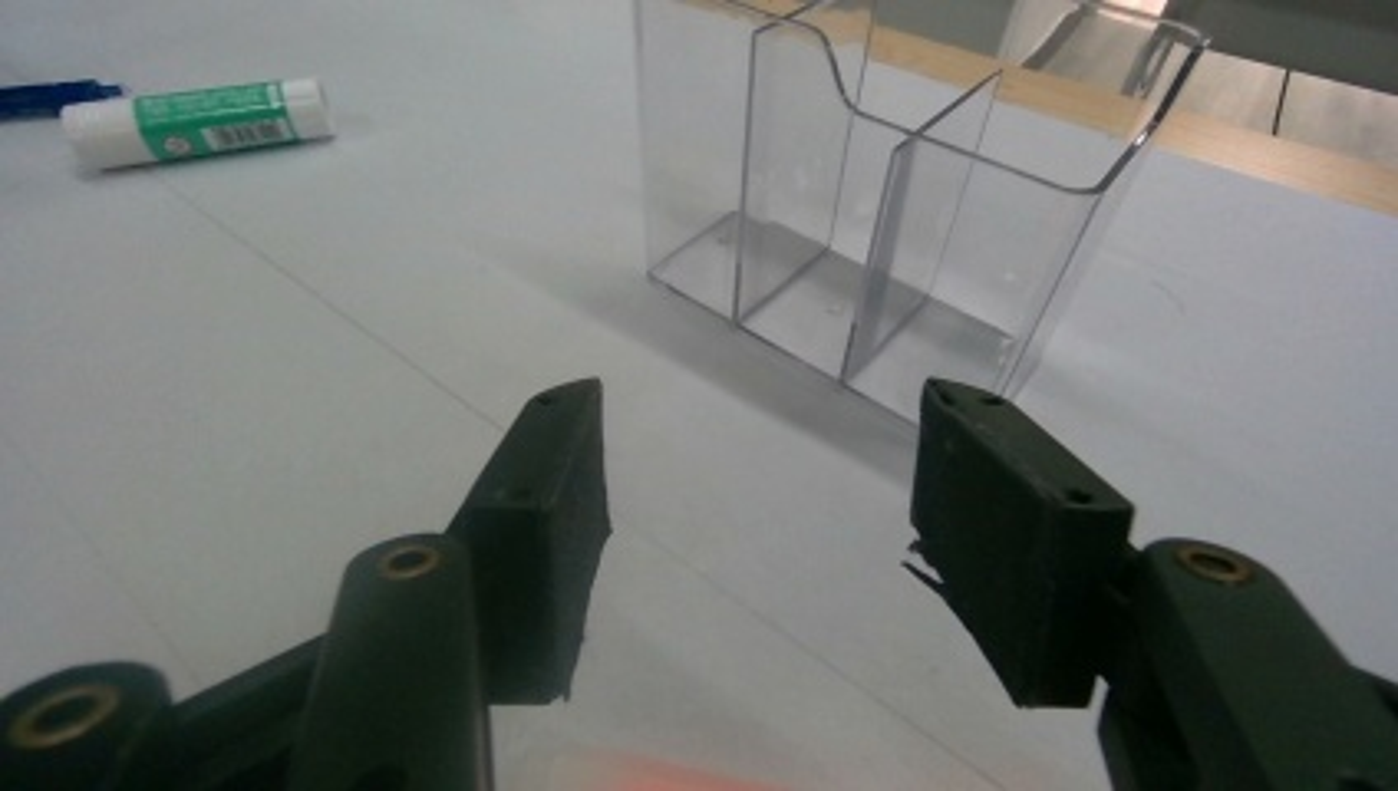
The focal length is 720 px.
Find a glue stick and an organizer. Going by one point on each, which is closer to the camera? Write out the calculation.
Glue stick: pixel (166, 126), depth ≈ 29.2 cm
Organizer: pixel (885, 163), depth ≈ 16.6 cm
Compare the depths: 16.6 < 29.2
Closer: organizer
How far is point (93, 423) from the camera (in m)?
0.21
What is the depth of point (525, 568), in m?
0.07
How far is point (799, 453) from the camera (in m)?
0.21
